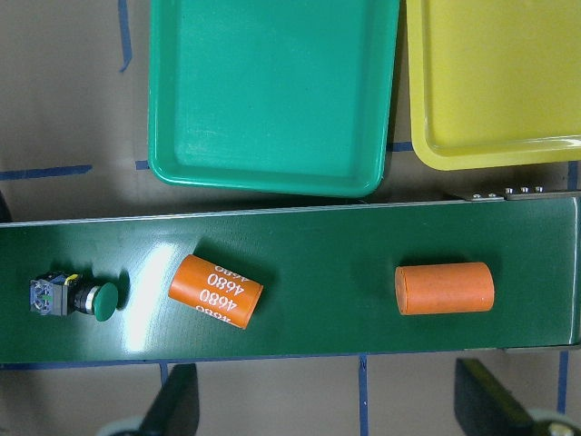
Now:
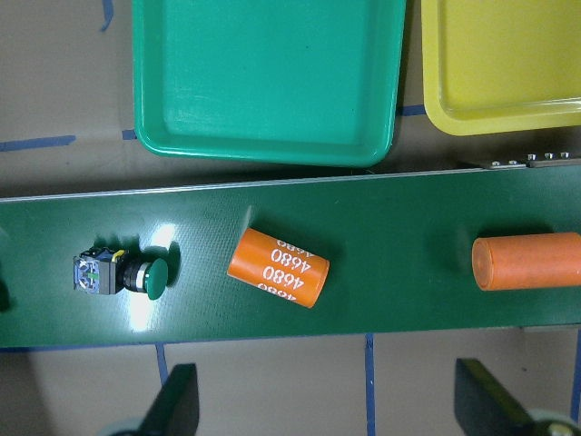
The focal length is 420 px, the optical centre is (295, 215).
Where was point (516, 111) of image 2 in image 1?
[495, 148]
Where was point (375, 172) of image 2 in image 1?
[365, 202]
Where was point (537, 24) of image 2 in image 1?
[514, 71]
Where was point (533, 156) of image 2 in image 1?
[510, 190]
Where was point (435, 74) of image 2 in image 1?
[421, 115]
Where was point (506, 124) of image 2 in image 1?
[486, 161]
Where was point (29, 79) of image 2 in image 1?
[52, 113]
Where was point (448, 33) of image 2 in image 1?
[433, 78]
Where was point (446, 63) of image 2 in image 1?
[432, 105]
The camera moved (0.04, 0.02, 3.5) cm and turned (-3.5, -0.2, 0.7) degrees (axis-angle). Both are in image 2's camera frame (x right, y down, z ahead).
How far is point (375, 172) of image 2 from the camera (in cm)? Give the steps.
In image 1: (365, 202)
Lens distortion: small
Corrected for the turn = (365, 202) rotated by (3.5, 0.2, -0.7) degrees = (366, 175)
Shift in x = 366 - 375 = -9 px, too small to triangulate
Depth by eye ≈ 44.3 cm
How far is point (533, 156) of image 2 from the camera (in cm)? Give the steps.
In image 1: (510, 190)
Lens distortion: small
Corrected for the turn = (510, 190) rotated by (3.5, 0.2, -0.7) degrees = (513, 161)
Shift in x = 513 - 533 = -20 px
Pixels from centre = 513 - 295 = 218 px
Depth = (focal length · move right - pixels from centre · move ahead) / shift = (420 · 0.04 - 218 · 3.5) / (-20) = (16.8 - 763) / (-20) = -746.2 / (-20) = 37.3 cm
